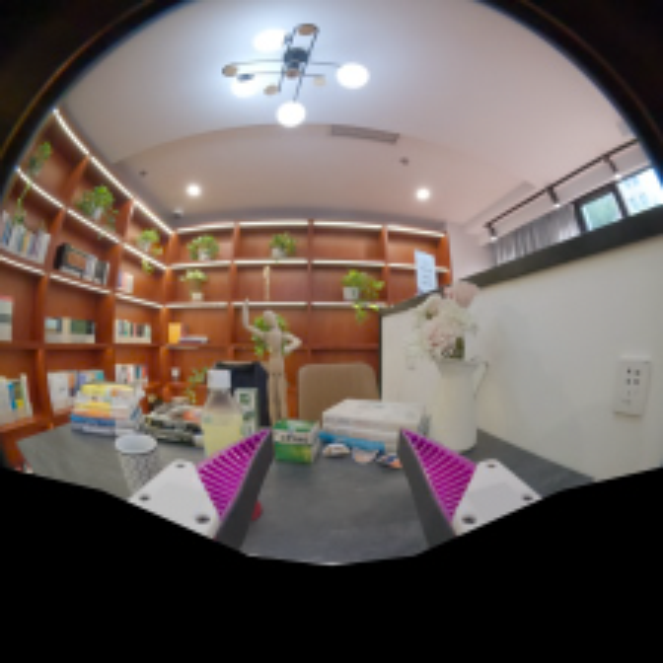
Question: Between point (122, 235) and the white container at pixel (374, 424), which is nearer the lens?
[A] point (122, 235)
[B] the white container at pixel (374, 424)
Answer: B

Question: Between point (161, 208) and the green box at pixel (297, 442), which is nearer the lens?
[A] point (161, 208)
[B] the green box at pixel (297, 442)
Answer: B

Question: Between point (190, 297) and point (137, 282), which is nearer the lens?
[A] point (137, 282)
[B] point (190, 297)
Answer: A

Question: The green box at pixel (297, 442) from the white container at pixel (374, 424), distance? No need to be exact.
Answer: 0.2 metres

Question: Estimate the distance from the camera to point (229, 211).
[A] 4.4 metres
[B] 2.5 metres
Answer: B

Question: How far from point (122, 235) is point (190, 395)?
[A] 1.7 metres
[B] 0.9 metres
Answer: A

